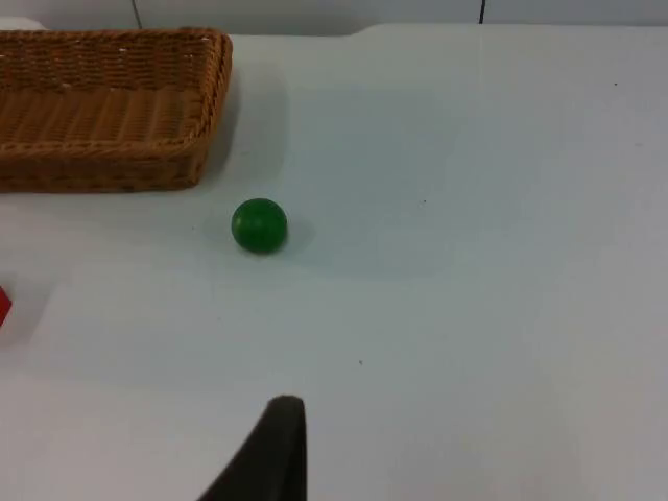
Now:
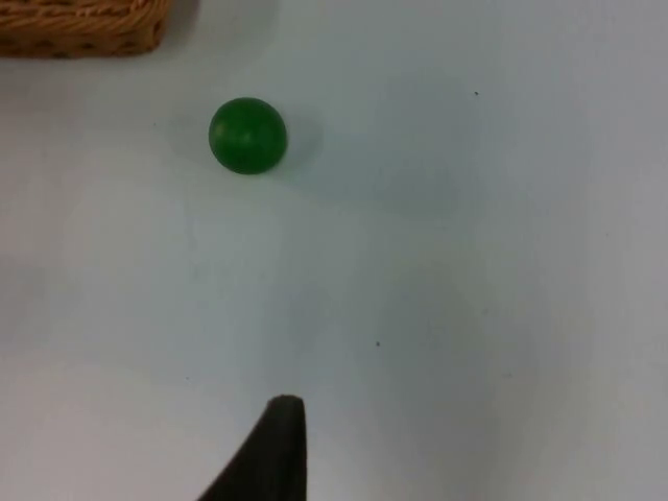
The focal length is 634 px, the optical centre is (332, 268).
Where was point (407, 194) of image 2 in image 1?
[379, 263]
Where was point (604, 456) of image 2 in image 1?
[553, 440]
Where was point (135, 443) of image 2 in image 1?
[160, 443]
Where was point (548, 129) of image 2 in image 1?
[482, 220]
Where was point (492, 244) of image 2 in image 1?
[446, 293]
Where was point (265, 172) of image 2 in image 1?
[273, 253]
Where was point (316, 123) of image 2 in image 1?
[311, 223]
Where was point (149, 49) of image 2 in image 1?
[192, 184]
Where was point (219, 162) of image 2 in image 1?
[238, 243]
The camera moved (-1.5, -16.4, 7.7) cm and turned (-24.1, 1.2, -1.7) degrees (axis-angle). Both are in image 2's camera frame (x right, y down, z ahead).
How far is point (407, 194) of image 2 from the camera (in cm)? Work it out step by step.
Match in image 1: (379, 263)
Lens distortion: small
With the camera's turn undone = (379, 263) rotated by (24.1, -1.2, 1.7) degrees = (374, -20)
Disparity in y = -20 - 194 = -214 px
Pixels from centre = -20 - 268 = -288 px
Depth = (focal length * move down - pixels from centre * move ahead) / disparity = (634 * (-16.4) - (-288) * 7.7) / (-214) = (-10397.6 - (-2217.6)) / (-214) = -8180 / (-214) = 38.2 cm
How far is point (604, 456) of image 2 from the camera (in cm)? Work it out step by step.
Match in image 1: (553, 440)
Lens distortion: small
With the camera's turn undone = (553, 440) rotated by (24.1, -1.2, 1.7) degrees = (532, 174)
Disparity in y = 174 - 456 = -282 px
Pixels from centre = 174 - 268 = -94 px
Depth = (focal length * move down - pixels from centre * move ahead) / disparity = (634 * (-16.4) - (-94) * 7.7) / (-282) = (-10397.6 - (-723.8)) / (-282) = -9673.8 / (-282) = 34.3 cm
